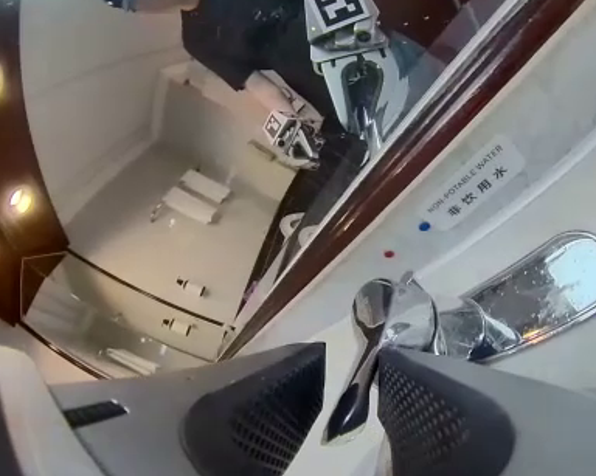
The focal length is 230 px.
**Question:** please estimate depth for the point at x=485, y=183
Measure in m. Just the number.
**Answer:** 0.147

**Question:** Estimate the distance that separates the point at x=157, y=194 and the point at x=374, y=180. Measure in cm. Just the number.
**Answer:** 174.7

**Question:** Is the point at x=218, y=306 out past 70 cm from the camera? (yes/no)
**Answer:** yes

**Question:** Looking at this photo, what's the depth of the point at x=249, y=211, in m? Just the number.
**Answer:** 1.814

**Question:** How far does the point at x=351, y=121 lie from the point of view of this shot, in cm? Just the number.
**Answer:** 28.2

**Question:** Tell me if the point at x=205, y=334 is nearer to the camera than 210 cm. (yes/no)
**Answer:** yes

